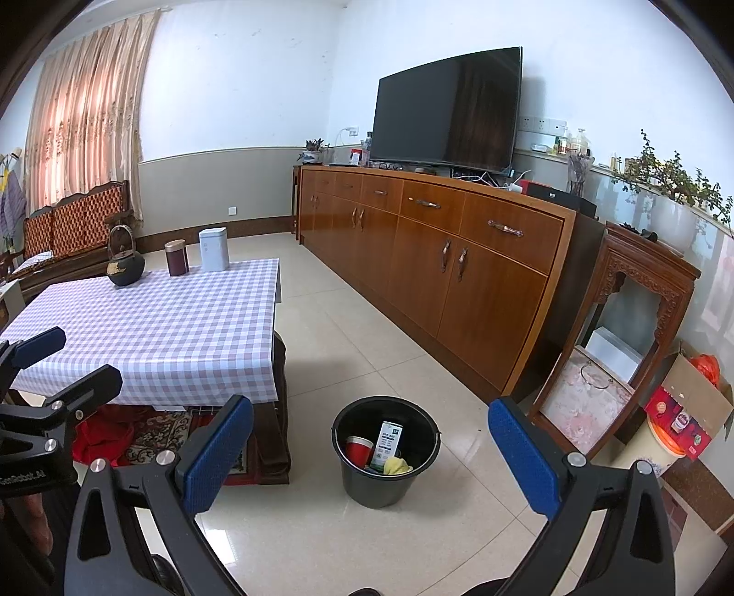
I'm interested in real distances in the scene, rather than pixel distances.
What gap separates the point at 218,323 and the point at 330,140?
278.0 cm

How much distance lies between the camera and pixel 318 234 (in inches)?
84.61

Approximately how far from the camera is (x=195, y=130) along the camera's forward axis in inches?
75.76

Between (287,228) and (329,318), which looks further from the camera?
(287,228)

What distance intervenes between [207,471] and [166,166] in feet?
10.22

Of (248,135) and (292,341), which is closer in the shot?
(292,341)

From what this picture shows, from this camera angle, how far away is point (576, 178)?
73.3 centimetres

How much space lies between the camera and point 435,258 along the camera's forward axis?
1095 mm

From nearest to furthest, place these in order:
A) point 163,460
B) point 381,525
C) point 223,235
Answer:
point 163,460 < point 381,525 < point 223,235

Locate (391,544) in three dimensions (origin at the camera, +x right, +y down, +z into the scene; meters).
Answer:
(0.053, 0.570, 0.532)

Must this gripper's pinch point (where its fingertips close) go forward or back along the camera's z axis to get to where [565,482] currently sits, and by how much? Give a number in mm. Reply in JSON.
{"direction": "back", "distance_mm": 72}

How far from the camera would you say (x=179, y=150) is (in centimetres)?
194.4

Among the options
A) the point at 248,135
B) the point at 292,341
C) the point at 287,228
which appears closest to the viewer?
the point at 292,341

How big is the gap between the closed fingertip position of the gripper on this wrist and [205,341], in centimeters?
45.8

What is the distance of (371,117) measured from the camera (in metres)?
1.91

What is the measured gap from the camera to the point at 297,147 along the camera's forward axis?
2.55 meters

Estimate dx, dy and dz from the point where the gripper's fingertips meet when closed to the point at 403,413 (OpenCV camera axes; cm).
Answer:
(8.5, 21.1, 55.3)

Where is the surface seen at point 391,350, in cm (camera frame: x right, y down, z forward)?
(9.6, 15.6, 125.6)

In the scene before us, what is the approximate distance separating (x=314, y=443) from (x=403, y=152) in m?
1.60

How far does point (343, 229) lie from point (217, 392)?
4.877ft

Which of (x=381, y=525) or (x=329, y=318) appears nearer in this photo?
(x=381, y=525)

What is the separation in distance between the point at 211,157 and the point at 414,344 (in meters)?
2.62

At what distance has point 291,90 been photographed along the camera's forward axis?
7.150 ft

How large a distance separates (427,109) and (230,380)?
1586mm

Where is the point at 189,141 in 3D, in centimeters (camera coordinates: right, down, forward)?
(-177.7, -172.7, 195.5)

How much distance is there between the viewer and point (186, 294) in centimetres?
62.3

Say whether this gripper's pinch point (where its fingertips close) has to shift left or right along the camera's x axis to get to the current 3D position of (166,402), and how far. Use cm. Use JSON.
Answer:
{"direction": "left", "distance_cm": 39.2}
